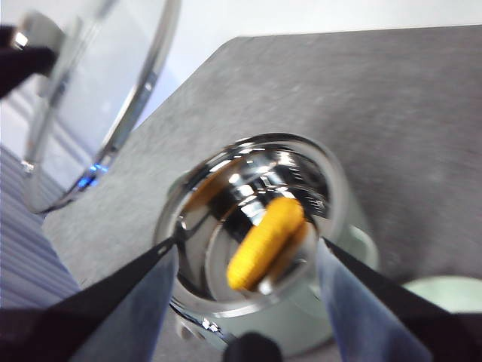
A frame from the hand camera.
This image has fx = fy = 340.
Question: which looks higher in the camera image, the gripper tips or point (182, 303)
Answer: The gripper tips are higher in the camera image.

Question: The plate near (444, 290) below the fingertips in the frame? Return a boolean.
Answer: True.

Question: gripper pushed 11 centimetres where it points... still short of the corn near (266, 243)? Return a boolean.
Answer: True

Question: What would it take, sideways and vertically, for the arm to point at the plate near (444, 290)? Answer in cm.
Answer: The offset is 19.9 centimetres to the right and 15.5 centimetres down.

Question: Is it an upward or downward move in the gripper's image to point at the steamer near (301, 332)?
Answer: Shift down, then it points at the steamer near (301, 332).

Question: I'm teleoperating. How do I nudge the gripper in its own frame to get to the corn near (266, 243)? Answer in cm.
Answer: The TCP reaches the corn near (266, 243) after a tool-frame translation of 2.3 centimetres to the right, 13.9 centimetres down and 22.4 centimetres forward.

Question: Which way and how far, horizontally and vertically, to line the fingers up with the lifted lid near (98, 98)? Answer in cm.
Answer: 11.1 centimetres to the left and 3.7 centimetres up should do it.

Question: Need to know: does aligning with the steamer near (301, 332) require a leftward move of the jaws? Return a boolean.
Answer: False

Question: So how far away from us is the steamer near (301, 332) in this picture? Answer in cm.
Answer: Roughly 33.4 centimetres.

